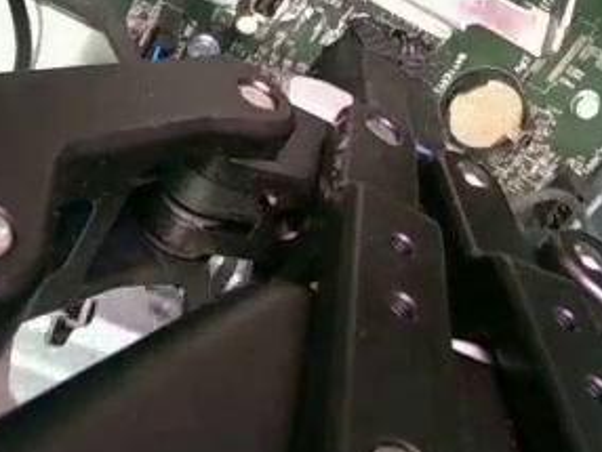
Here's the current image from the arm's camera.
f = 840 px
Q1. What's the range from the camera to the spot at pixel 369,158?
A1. 11.3 centimeters

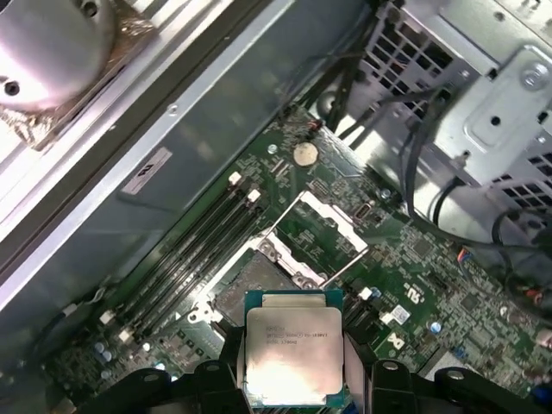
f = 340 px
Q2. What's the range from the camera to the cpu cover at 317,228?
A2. 28.3 centimeters

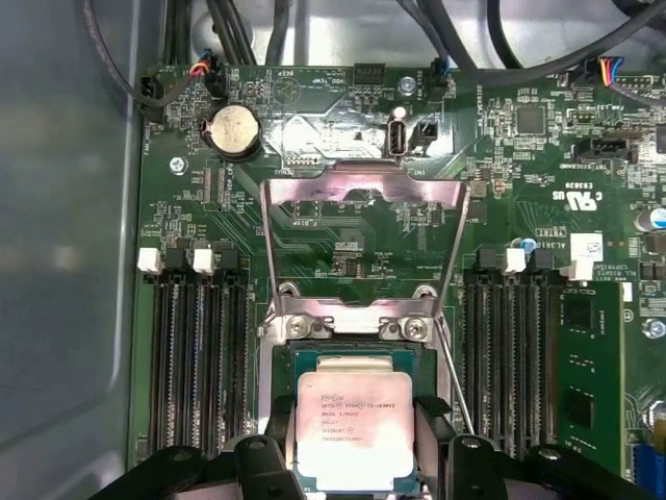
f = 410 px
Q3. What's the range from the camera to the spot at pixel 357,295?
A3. 16.7 centimeters

